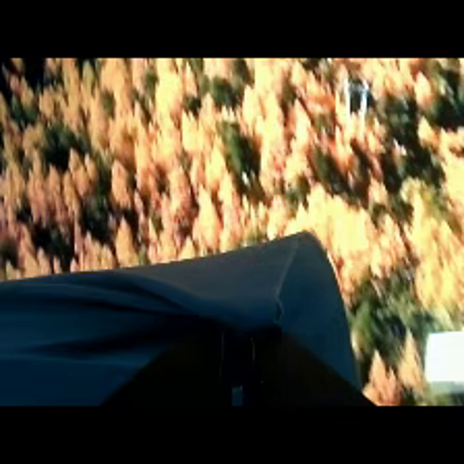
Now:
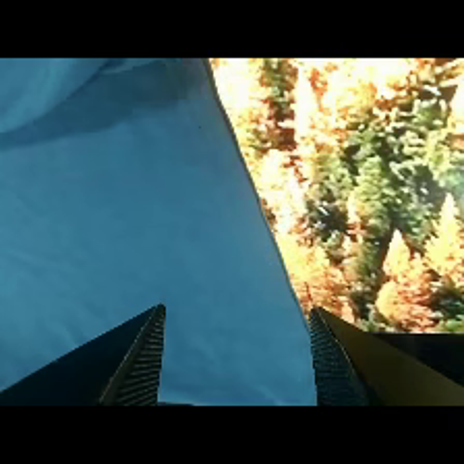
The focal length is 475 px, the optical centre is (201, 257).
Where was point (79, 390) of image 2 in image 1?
on the gripper
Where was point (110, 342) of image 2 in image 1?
on the gripper
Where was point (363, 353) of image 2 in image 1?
on the gripper
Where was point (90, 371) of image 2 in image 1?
on the gripper
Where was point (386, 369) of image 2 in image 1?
on the gripper
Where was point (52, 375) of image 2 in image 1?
on the gripper
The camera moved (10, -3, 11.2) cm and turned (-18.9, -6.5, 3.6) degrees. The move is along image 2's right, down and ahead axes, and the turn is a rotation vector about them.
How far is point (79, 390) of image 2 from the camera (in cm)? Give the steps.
Same point in image 1: it moves with the camera, so can't triangulate
Depth ≈ 11.7 cm
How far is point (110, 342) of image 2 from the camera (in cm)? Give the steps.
Same point in image 1: it moves with the camera, so can't triangulate
Depth ≈ 14.1 cm
